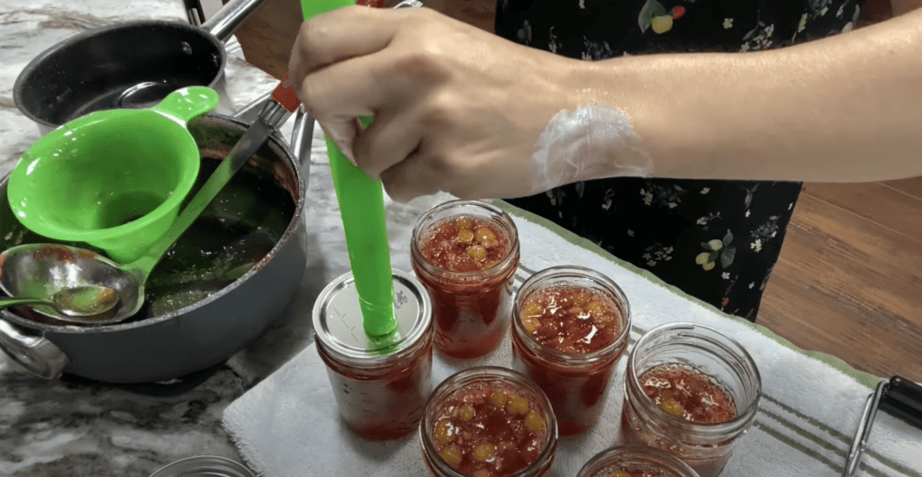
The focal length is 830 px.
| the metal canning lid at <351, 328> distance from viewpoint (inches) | 18.6 |
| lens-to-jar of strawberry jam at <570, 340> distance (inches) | 20.0 |
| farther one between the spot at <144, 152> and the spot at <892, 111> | spot at <144, 152> |
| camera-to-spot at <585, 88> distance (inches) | 14.7 |
